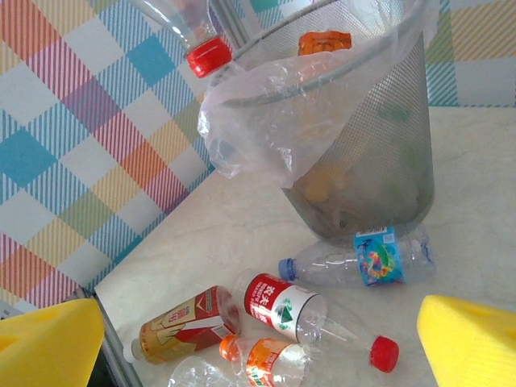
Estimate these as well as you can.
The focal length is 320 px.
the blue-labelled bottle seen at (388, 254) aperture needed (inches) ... 2.7
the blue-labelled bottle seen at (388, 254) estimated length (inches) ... 7.6
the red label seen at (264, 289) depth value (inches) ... 16.3
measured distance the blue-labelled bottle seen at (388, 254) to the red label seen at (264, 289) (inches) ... 6.3
